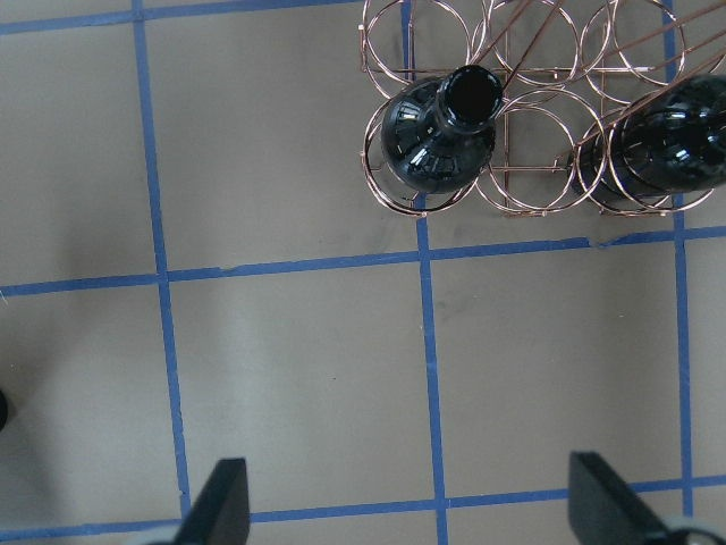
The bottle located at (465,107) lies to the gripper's right.
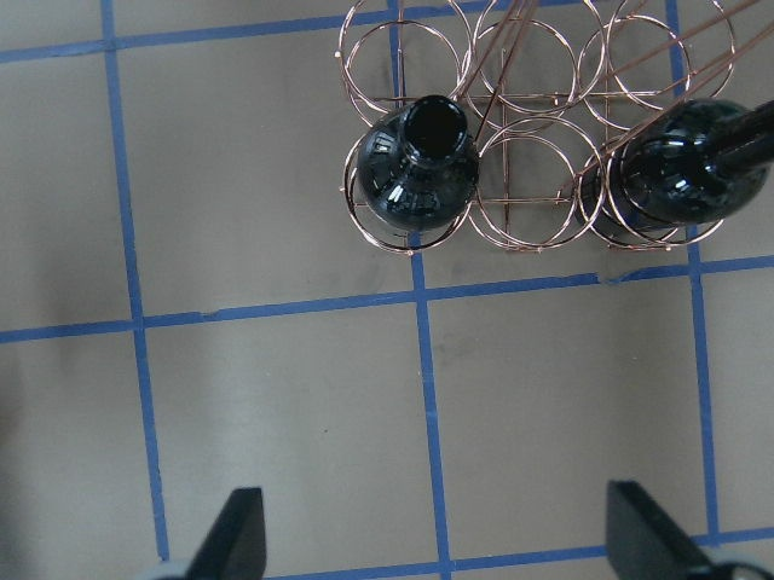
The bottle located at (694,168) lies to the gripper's right.
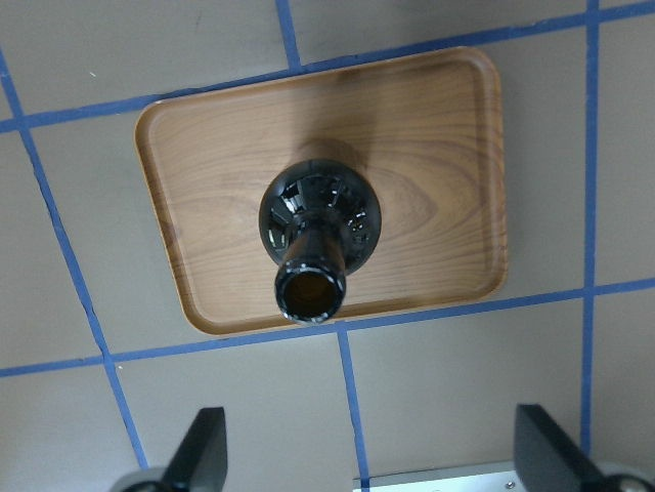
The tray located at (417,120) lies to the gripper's right.
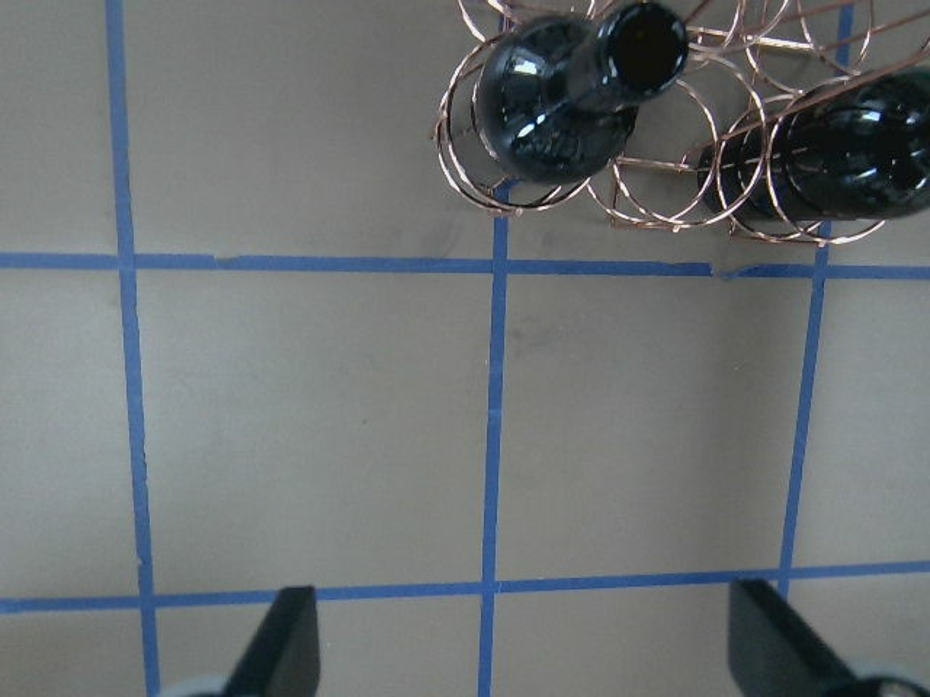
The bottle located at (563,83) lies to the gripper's right.
